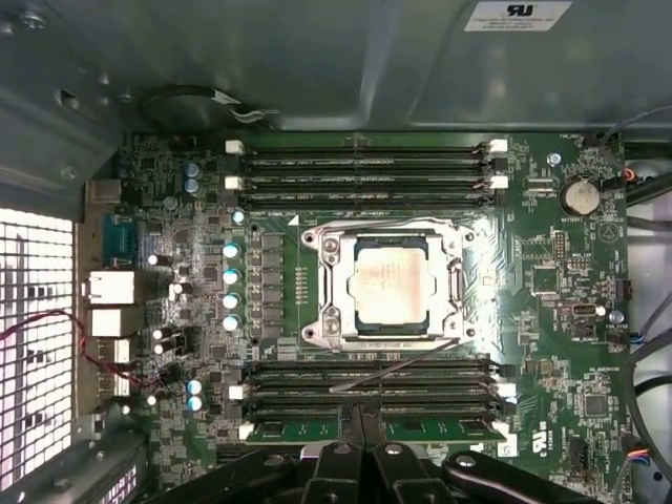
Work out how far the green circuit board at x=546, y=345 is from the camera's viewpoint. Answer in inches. It's 9.6 inches away.
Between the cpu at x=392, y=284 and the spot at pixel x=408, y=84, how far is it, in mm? Close to 106 millimetres.
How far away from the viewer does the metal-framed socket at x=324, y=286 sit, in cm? About 24.1 centimetres from the camera.
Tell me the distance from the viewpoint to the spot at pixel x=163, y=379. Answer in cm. The spot at pixel x=163, y=379 sits about 22.6 centimetres away.
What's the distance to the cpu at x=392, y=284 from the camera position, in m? About 0.237 metres.
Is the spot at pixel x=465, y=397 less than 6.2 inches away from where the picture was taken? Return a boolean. False
